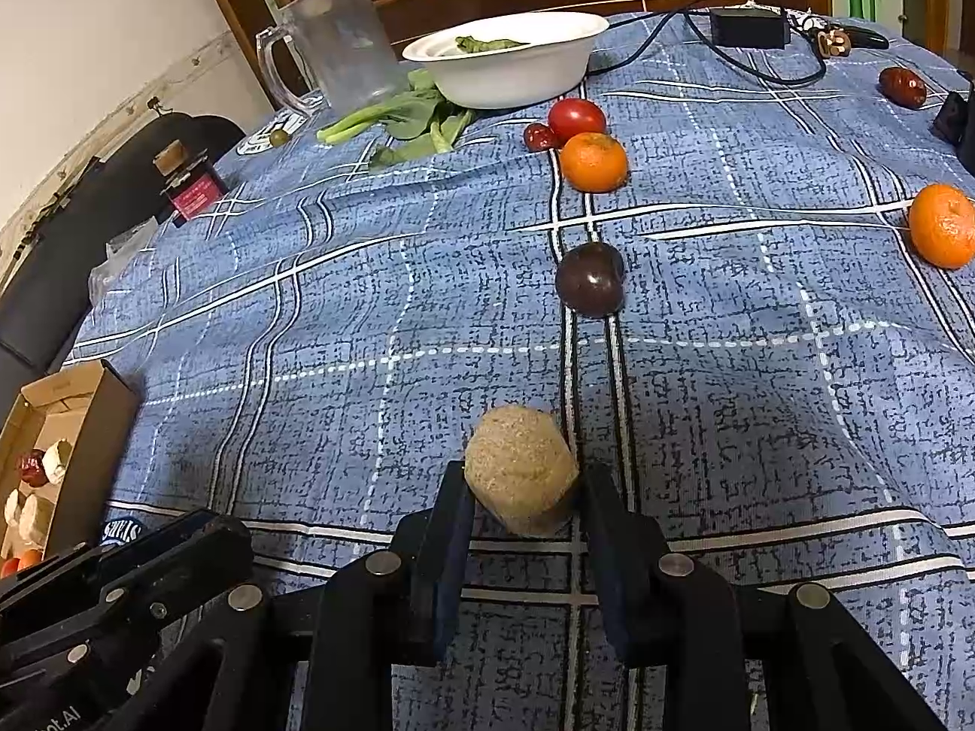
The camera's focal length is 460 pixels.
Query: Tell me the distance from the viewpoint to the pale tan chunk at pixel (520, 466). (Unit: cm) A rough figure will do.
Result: roughly 10 cm
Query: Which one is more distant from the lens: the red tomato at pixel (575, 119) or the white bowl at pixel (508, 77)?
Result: the white bowl
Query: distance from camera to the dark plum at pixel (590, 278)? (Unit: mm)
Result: roughly 157 mm
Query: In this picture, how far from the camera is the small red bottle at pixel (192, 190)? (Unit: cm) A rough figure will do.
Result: roughly 35 cm
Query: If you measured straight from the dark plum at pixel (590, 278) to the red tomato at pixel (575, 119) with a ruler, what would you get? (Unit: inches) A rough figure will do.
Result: roughly 5 in
